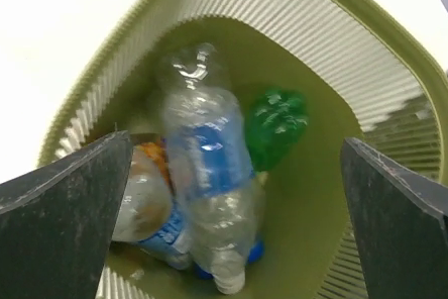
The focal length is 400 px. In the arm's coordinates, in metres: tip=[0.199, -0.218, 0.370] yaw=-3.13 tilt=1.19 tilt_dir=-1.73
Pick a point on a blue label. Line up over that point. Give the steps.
Blue label: pixel (204, 155)
Spot straight below the gripper: (145, 178)
Gap right in the image ≈ 0.052 m
Gap up in the image ≈ 0.023 m
Image right, in the arm's axes = (cos(yaw), sin(yaw)) = (cos(-3.13), sin(-3.13)) = (-1.000, -0.012)
Image up, in the arm's axes = (-sin(yaw), cos(yaw)) = (0.012, -1.000)
Move = gap right × image right + gap up × image up = 0.052 × (-1.000, -0.012) + 0.023 × (0.012, -1.000) = (-0.052, -0.024) m
Target = tip + move = (0.199, -0.218) + (-0.052, -0.024) = (0.147, -0.242) m
Length of the move = √((-0.052)² + (-0.024)²) = 0.057 m
Lined up already (within 0.02 m)? 0.057 ≥ 0.02, so no
